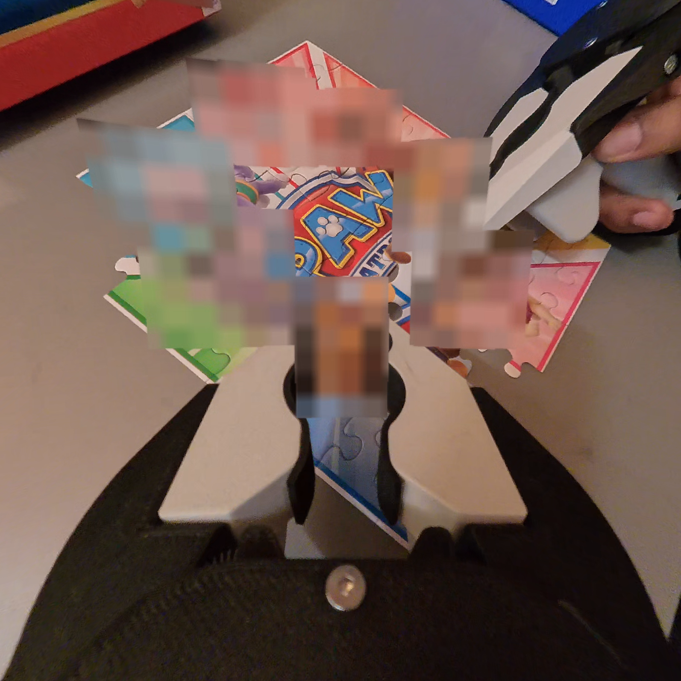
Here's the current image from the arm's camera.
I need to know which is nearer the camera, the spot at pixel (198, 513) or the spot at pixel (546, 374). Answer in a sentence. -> Between the spot at pixel (546, 374) and the spot at pixel (198, 513), the nearer to the camera turns out to be the spot at pixel (198, 513).
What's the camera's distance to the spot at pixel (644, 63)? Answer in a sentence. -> The photo places the spot at pixel (644, 63) at a depth of 12.6 centimetres.
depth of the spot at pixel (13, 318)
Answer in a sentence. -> Relative to the camera, the spot at pixel (13, 318) sits at a depth of 16.2 centimetres.
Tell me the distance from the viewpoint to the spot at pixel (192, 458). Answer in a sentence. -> The camera sees the spot at pixel (192, 458) at a depth of 7.4 centimetres.
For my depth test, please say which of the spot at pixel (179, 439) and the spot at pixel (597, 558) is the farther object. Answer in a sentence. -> Given the spot at pixel (179, 439) and the spot at pixel (597, 558), the farther one from the lens is the spot at pixel (179, 439).
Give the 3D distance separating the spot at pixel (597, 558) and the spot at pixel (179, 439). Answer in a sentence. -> The spot at pixel (597, 558) and the spot at pixel (179, 439) sit about 8.4 centimetres from each other.
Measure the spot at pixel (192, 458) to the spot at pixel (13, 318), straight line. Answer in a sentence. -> The direct distance between the spot at pixel (192, 458) and the spot at pixel (13, 318) works out to 15.0 centimetres.
